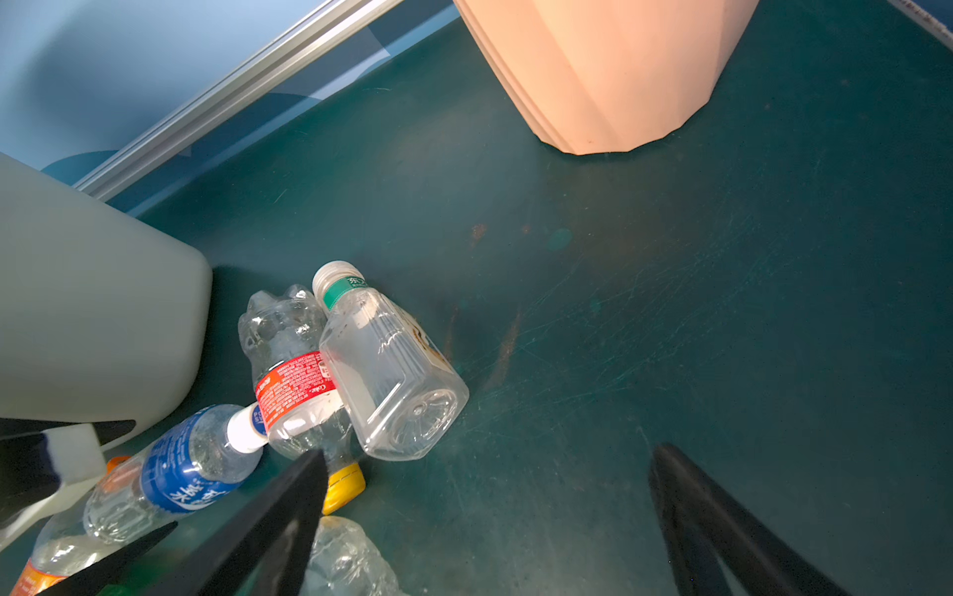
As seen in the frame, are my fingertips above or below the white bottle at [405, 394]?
The fingertips appear below the white bottle at [405, 394] in the frame.
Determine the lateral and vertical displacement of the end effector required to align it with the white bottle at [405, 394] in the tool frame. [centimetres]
It's 3.8 centimetres left and 4.9 centimetres down.
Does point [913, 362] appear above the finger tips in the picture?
Yes.
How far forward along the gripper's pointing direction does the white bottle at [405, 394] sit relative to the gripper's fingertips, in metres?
Something like 0.074 metres.
